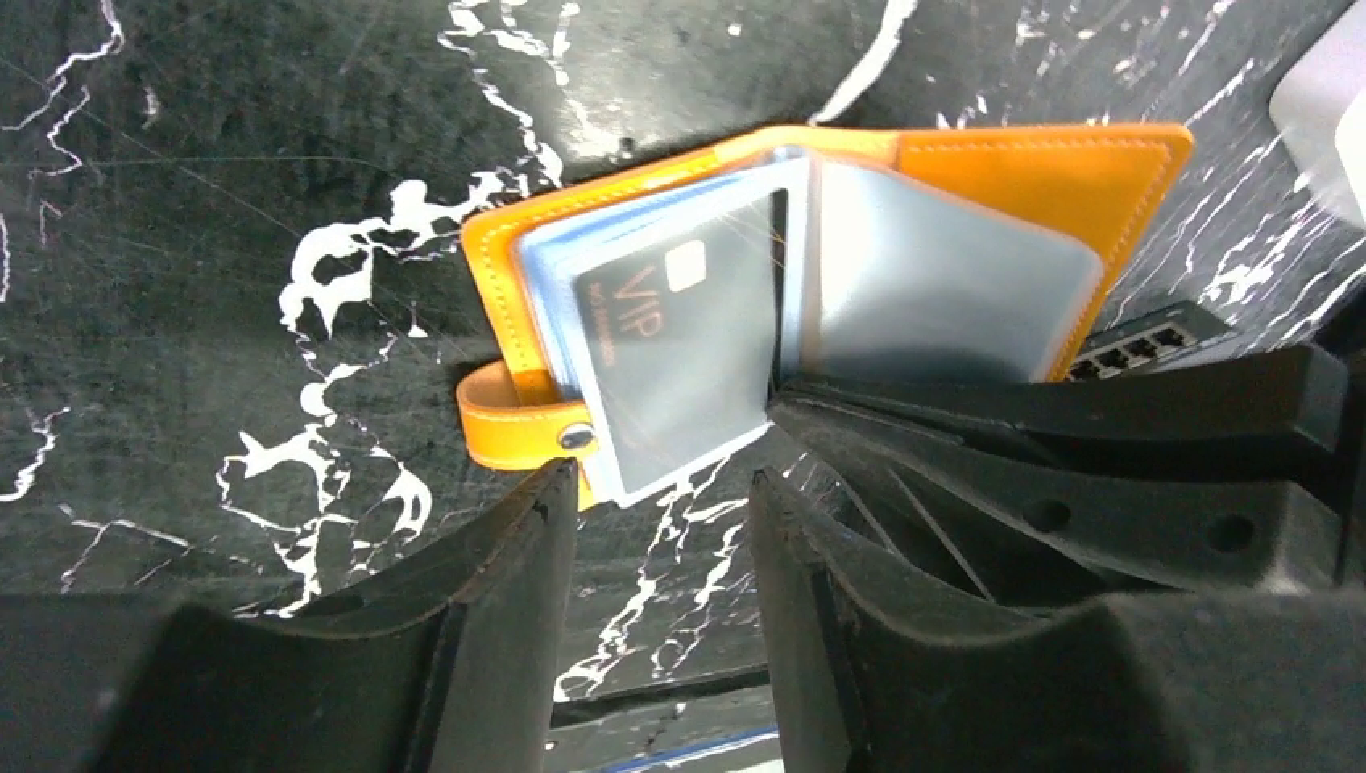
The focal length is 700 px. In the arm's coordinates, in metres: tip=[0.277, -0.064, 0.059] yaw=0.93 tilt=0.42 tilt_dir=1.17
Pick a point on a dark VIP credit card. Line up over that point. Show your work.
Dark VIP credit card: pixel (675, 301)
Going straight down, the gripper lands at: (609, 382)
Offset right in the image ≈ 0.018 m
Offset up in the image ≈ 0.018 m
Image right, in the arm's axes = (cos(yaw), sin(yaw)) = (cos(0.93), sin(0.93)) = (0.598, 0.802)
Image up, in the arm's axes = (-sin(yaw), cos(yaw)) = (-0.802, 0.598)
Move = offset right * image right + offset up * image up = 0.018 * (0.598, 0.802) + 0.018 * (-0.802, 0.598) = (-0.004, 0.025) m
New position = tip + move = (0.277, -0.064) + (-0.004, 0.025) = (0.273, -0.039) m
Distance to move = sqrt((-0.004)^2 + 0.025^2) = 0.025 m
Lined up before the move (within 0.02 m)? 0.025 >= 0.02, so no
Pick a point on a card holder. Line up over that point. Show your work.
Card holder: pixel (1073, 177)
Going straight down, the gripper lands at: (609, 382)
Offset right in the image ≈ 0.098 m
Offset up in the image ≈ 0.047 m
Image right, in the arm's axes = (cos(yaw), sin(yaw)) = (cos(0.93), sin(0.93)) = (0.598, 0.802)
Image up, in the arm's axes = (-sin(yaw), cos(yaw)) = (-0.802, 0.598)
Move = offset right * image right + offset up * image up = 0.098 * (0.598, 0.802) + 0.047 * (-0.802, 0.598) = (0.021, 0.107) m
New position = tip + move = (0.277, -0.064) + (0.021, 0.107) = (0.298, 0.043) m
Distance to move = sqrt(0.021^2 + 0.107^2) = 0.109 m
Lined up before the move (within 0.02 m)? 0.109 >= 0.02, so no
